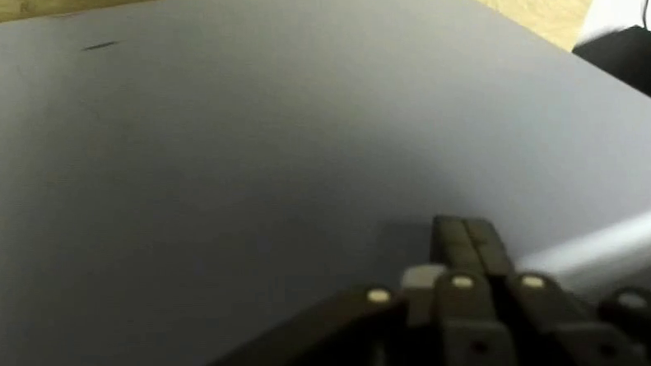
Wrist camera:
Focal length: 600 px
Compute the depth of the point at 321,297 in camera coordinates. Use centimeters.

roughly 16.2 cm

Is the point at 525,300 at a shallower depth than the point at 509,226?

yes

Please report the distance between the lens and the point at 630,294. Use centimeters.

roughly 11.9 cm

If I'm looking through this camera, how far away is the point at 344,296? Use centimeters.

roughly 12.1 cm

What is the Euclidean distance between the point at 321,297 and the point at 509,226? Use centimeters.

roughly 6.5 cm

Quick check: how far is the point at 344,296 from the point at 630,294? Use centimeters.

roughly 5.7 cm

